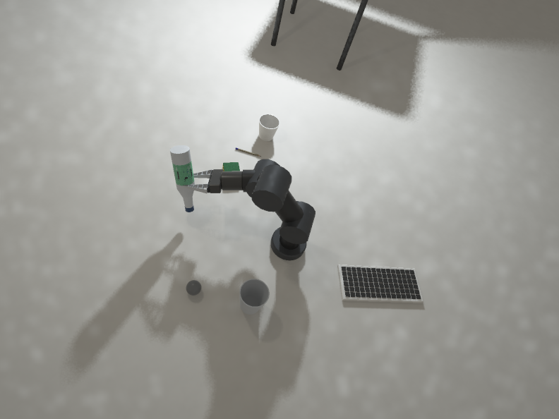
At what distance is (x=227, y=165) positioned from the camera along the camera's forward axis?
1482 mm

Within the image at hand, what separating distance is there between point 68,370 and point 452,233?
1433 mm

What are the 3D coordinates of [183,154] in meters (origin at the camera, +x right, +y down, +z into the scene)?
(-0.294, -0.168, 1.157)

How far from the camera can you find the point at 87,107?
5.054 feet

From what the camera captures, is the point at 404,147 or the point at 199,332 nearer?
the point at 199,332

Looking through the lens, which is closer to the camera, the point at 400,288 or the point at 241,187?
the point at 241,187

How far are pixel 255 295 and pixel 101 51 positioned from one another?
1365 mm

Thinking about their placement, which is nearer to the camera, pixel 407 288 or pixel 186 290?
pixel 186 290

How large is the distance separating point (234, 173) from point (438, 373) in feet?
3.025

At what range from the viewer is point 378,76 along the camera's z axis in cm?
207.8

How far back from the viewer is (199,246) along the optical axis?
1296mm

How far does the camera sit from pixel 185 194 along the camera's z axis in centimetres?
123.9

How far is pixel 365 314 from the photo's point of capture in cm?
128.0

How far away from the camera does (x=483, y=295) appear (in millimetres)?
1418

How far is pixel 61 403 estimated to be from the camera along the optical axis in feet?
3.191

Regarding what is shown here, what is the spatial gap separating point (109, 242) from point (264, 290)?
1.769 feet

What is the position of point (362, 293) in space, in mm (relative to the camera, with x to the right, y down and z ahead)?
(286, 289, 1303)
